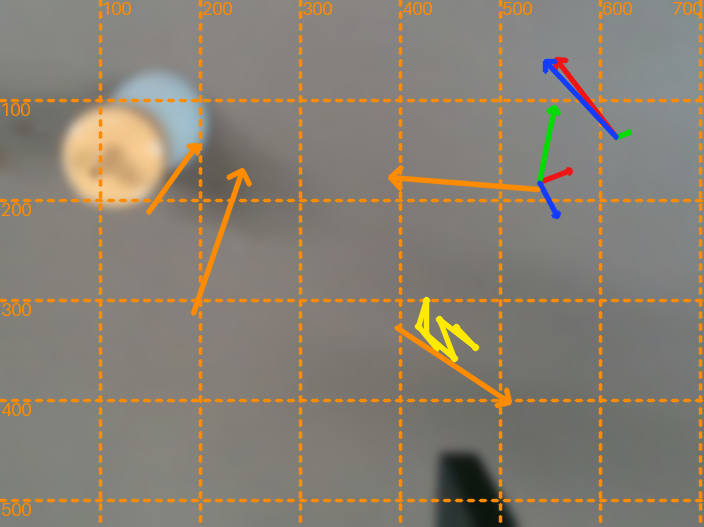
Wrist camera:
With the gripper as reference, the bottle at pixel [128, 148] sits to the left.
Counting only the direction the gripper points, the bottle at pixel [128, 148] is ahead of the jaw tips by 25.4 centimetres.
